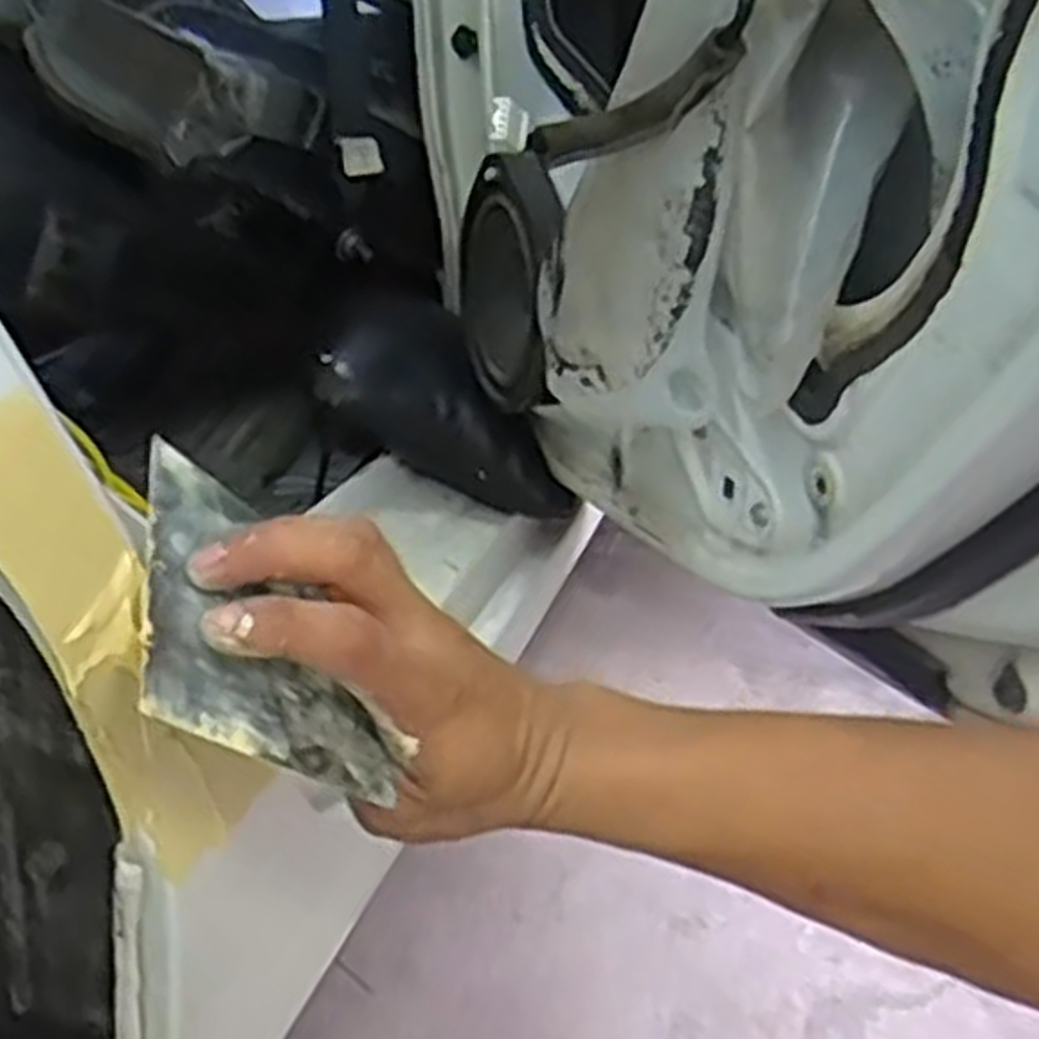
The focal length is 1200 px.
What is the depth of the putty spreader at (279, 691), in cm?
40.2
